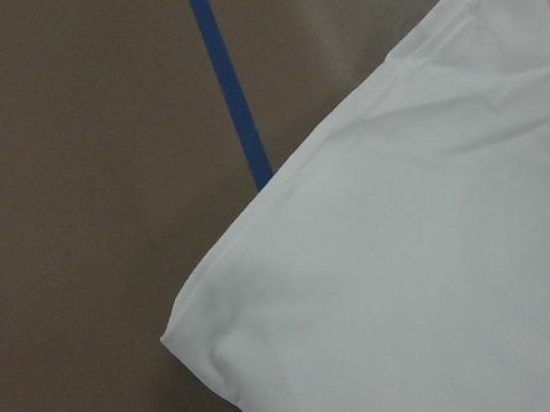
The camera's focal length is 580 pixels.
lens-to-point column 303, row 351 distance:
26 cm
point column 143, row 130 distance from viewpoint:
30 cm
lens-to-point column 325, row 137 distance:
28 cm
point column 530, row 357 depth value:
26 cm
depth at point column 19, row 306:
28 cm
